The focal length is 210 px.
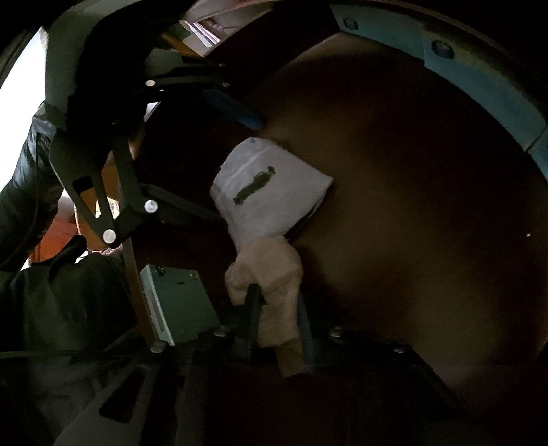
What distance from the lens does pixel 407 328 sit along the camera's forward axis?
0.311 feet

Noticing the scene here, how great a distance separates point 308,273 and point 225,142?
0.152m

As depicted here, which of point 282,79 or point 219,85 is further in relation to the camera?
point 282,79

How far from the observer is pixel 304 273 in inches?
5.18

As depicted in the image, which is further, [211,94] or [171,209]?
[211,94]

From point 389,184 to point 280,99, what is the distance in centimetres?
13.1

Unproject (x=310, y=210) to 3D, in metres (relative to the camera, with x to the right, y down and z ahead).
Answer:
(0.021, -0.016, 0.128)

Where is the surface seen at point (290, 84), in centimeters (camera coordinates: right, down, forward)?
(1.5, -15.2, 16.9)

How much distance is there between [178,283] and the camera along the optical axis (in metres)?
0.097

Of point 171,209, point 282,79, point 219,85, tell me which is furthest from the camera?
point 282,79

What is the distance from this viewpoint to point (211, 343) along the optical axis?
70mm

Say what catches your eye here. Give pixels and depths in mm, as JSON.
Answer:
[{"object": "beige garment", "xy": [271, 274], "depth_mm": 111}]

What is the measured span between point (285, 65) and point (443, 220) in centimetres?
22.3

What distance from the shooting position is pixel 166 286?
8.9cm

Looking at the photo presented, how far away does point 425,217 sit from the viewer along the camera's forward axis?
0.331 ft

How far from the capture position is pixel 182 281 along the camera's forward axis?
10.1cm

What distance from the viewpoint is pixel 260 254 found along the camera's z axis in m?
0.119

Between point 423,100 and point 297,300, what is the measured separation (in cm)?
17.4
